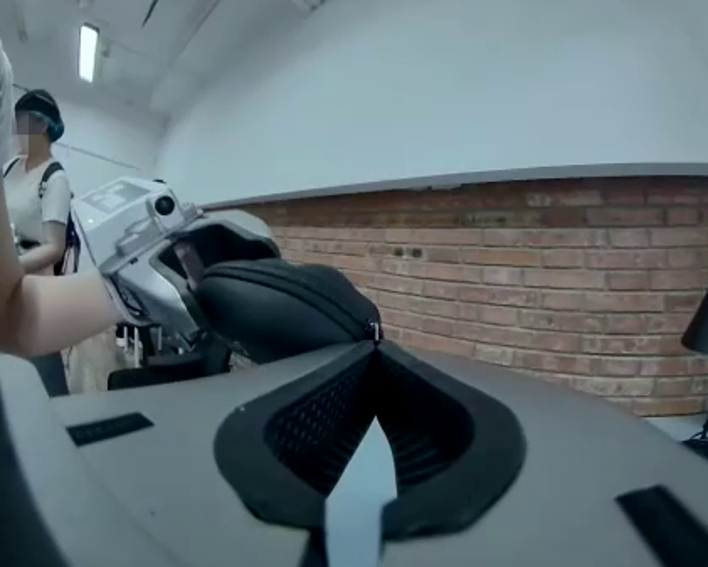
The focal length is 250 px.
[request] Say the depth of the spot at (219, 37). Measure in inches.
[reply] 55.7 inches
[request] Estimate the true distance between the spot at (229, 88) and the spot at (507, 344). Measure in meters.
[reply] 2.391 meters
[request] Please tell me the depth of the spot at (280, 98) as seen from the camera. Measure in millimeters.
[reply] 1118 millimeters
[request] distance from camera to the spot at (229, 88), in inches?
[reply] 60.8 inches
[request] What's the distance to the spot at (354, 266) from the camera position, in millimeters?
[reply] 969 millimeters
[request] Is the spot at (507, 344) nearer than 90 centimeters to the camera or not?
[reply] yes
